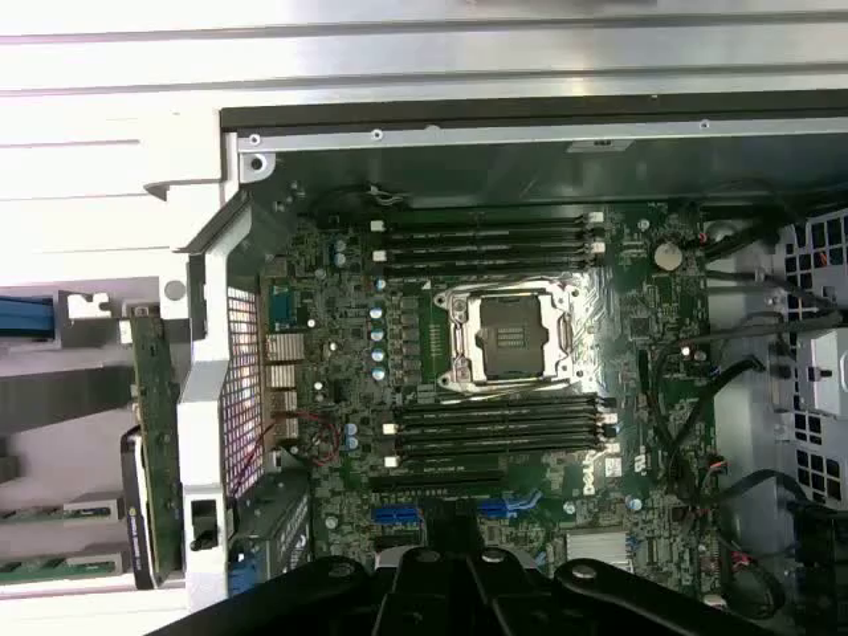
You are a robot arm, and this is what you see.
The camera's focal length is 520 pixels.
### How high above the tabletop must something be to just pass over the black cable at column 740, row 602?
Its top is 0.8 inches up.

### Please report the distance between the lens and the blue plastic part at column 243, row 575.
Around 9.3 inches.

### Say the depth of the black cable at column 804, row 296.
The depth is 13.7 inches.

